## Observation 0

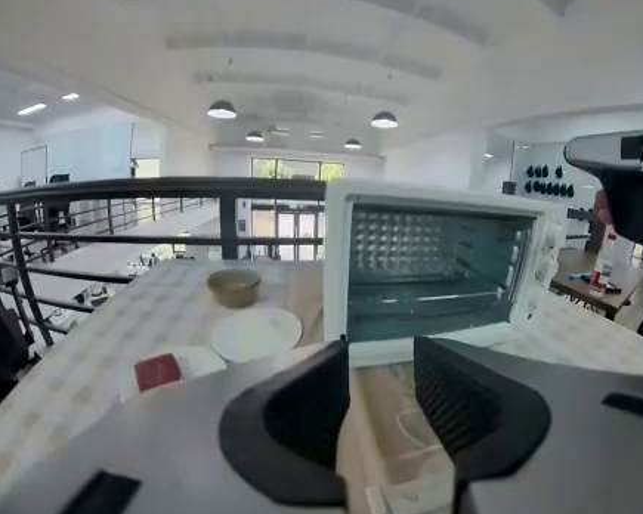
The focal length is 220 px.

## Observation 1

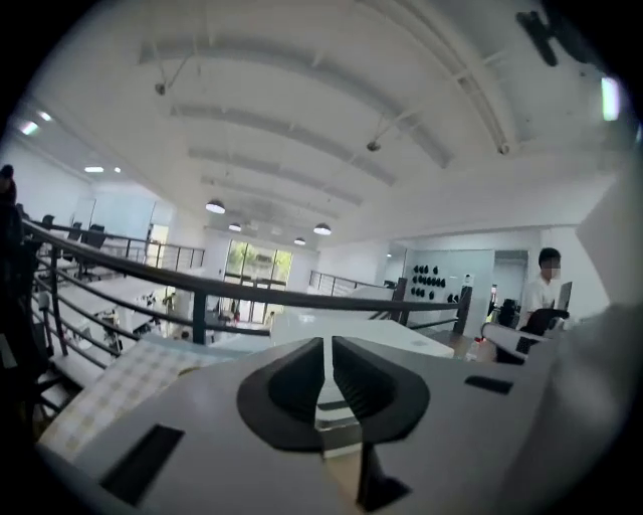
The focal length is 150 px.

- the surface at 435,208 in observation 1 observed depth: 243cm.
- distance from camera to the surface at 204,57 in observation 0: 331cm.
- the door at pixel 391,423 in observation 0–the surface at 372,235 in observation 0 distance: 38cm.
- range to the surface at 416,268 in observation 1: 443cm.
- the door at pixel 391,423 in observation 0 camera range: 22cm.
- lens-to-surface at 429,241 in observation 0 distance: 51cm.
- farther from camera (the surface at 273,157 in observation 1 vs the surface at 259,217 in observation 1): The surface at 259,217 in observation 1.
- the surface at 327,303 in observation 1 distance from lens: 88cm.
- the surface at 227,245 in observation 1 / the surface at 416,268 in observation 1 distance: 746cm.
